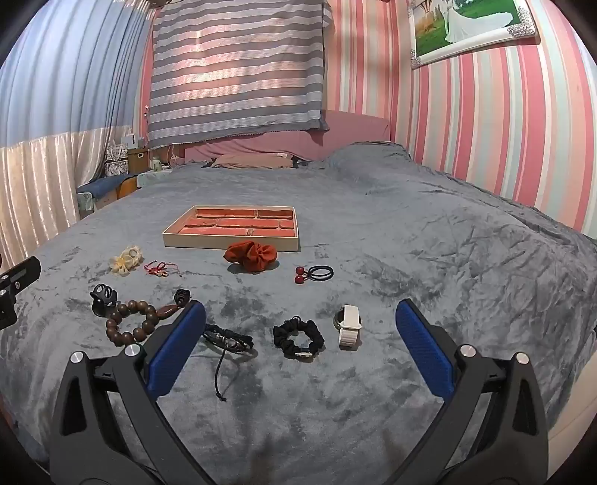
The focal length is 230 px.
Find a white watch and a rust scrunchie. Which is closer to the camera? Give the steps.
White watch: pixel (349, 325), depth ≈ 28.1 cm
Rust scrunchie: pixel (250, 254), depth ≈ 41.0 cm
Compare the depths: 28.1 < 41.0
Answer: white watch
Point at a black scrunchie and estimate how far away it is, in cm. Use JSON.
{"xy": [298, 337], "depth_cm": 29.7}
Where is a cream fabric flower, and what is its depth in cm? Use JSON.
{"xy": [126, 260], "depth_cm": 38.6}
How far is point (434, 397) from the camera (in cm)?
18.7
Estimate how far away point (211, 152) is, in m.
1.959
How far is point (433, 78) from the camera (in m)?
1.213
